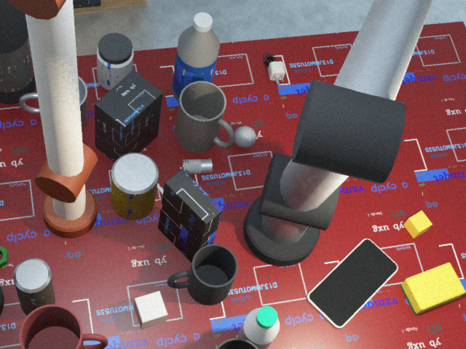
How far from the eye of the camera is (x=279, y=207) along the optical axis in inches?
48.98

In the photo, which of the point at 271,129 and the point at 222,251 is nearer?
the point at 222,251

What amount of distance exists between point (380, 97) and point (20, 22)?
0.616 metres

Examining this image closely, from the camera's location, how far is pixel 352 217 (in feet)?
4.785

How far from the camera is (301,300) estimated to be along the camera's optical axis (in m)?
1.376

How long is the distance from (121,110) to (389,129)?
54.2 centimetres

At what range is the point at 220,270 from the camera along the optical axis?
1.376m

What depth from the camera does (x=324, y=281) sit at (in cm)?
138.8

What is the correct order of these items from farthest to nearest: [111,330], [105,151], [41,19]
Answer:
[105,151]
[111,330]
[41,19]

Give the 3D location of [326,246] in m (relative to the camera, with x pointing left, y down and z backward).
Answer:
(-0.159, 0.123, -1.426)

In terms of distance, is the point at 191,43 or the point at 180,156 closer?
the point at 191,43

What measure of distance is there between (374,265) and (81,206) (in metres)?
0.499

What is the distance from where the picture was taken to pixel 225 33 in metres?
2.563

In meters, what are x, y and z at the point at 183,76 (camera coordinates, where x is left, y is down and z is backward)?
(0.086, -0.168, -1.439)

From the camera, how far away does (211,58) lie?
4.563 ft

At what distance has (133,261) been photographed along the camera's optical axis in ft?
4.482

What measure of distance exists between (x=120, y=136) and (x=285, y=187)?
30.5cm
